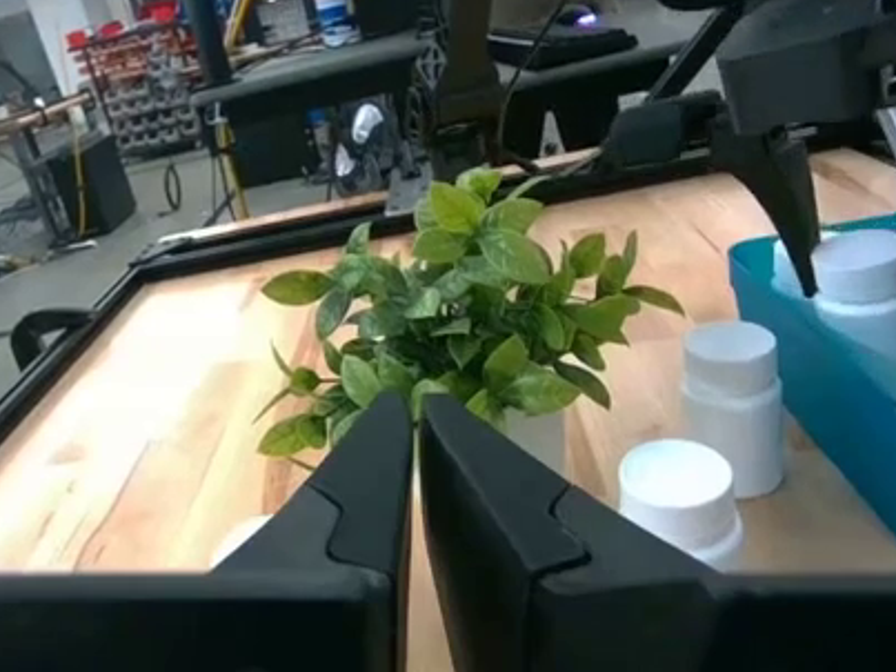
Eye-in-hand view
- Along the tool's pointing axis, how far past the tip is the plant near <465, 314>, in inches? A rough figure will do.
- About 6 in.
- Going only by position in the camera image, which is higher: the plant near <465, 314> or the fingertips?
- The plant near <465, 314>.
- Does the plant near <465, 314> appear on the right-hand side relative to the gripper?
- Yes
